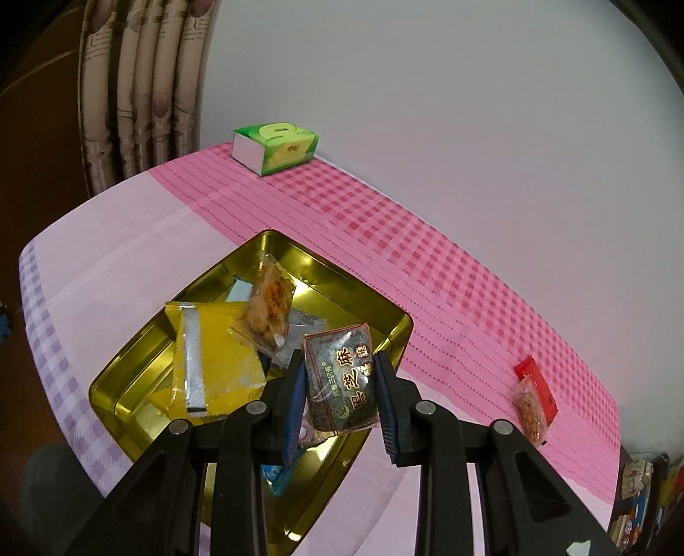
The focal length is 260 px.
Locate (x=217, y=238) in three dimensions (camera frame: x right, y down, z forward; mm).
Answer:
(-152, -63, 294)

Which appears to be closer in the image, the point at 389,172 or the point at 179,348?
the point at 179,348

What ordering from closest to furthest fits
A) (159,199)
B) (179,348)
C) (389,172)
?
(179,348)
(159,199)
(389,172)

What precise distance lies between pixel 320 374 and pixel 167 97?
2.951 ft

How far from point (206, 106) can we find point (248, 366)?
841mm

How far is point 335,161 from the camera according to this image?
1.645ft

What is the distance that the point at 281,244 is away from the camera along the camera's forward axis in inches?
10.49

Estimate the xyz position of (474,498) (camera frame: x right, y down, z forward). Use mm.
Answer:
(136, 212, 178)

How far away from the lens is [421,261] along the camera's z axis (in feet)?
1.266

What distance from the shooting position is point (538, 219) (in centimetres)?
34.2

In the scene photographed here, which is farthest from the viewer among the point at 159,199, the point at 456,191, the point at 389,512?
the point at 456,191

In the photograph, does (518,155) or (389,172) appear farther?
(389,172)

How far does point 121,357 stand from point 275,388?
0.147 meters

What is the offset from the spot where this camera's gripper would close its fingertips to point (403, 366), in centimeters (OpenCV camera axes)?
(6.6, 4.4, 13.7)

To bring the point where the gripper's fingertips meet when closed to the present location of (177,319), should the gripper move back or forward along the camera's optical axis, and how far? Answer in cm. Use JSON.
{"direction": "forward", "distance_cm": 3.6}

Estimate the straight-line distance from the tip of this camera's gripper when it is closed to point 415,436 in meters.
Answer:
0.063

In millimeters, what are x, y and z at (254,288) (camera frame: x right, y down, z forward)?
(-70, -2, 207)

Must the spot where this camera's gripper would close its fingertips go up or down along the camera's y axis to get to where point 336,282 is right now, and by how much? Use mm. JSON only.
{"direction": "up", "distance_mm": 44}

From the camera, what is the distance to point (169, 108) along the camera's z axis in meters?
0.543

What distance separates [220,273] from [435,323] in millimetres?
256

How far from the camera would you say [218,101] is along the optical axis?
562mm

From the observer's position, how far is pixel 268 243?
0.267 m

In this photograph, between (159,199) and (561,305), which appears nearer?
(159,199)

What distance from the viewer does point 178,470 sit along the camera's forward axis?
0.151 feet

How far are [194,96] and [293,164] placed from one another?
0.550 metres

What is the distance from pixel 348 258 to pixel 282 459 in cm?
29.4

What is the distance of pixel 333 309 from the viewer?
0.279 m
